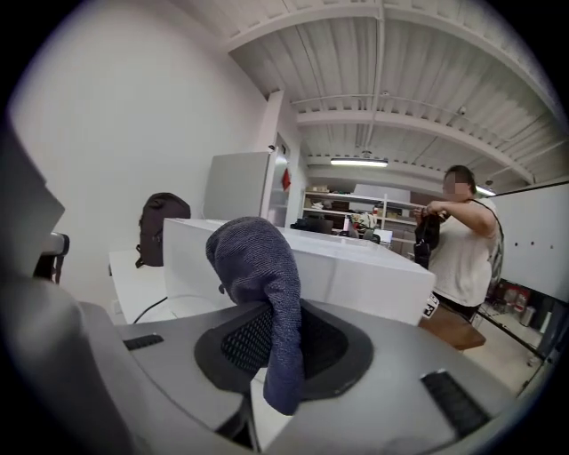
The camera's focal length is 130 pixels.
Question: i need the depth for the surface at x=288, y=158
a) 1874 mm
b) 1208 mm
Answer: a

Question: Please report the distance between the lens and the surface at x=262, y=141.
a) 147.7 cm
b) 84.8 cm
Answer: a

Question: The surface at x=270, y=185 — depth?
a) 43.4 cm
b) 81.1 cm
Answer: b

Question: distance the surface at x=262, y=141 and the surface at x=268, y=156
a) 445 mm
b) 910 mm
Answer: b

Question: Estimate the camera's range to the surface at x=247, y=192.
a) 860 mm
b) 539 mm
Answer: a

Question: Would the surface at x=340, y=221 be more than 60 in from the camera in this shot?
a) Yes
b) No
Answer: a

